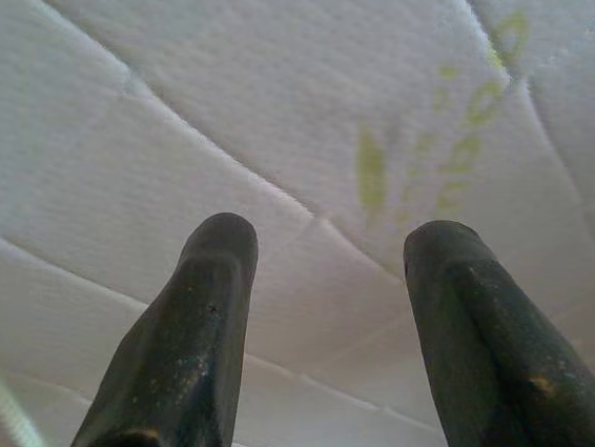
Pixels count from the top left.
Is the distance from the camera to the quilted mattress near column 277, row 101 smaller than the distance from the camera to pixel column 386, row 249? Yes
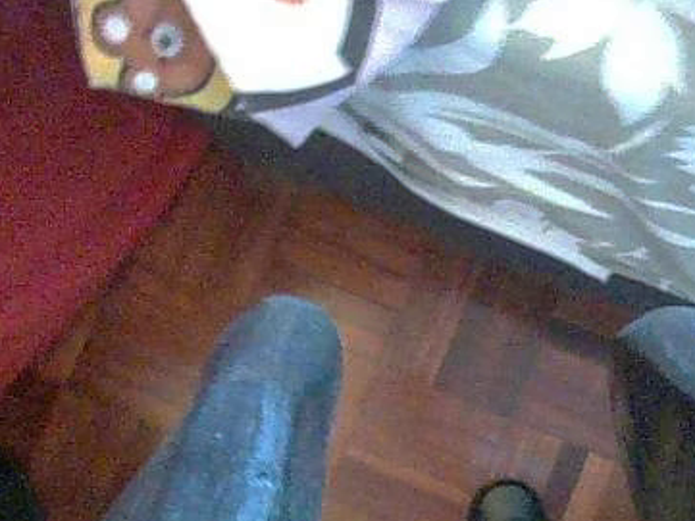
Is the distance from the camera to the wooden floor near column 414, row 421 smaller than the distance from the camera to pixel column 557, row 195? No
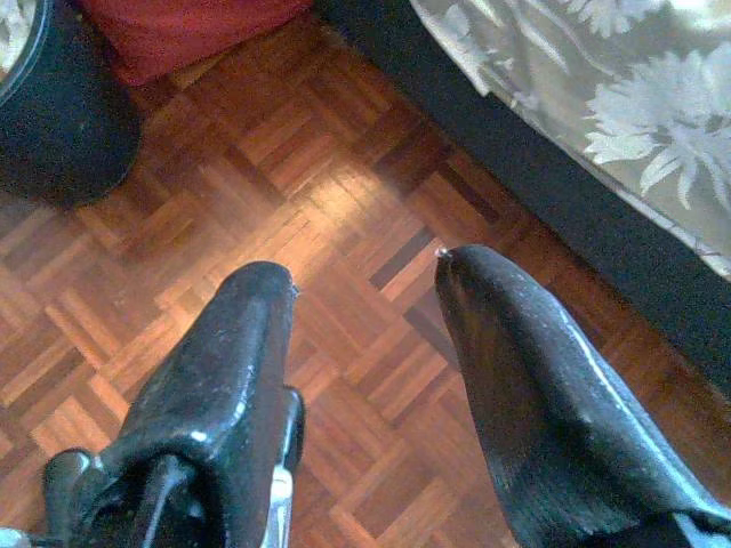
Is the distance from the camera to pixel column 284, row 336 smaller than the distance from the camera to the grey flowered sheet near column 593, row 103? Yes
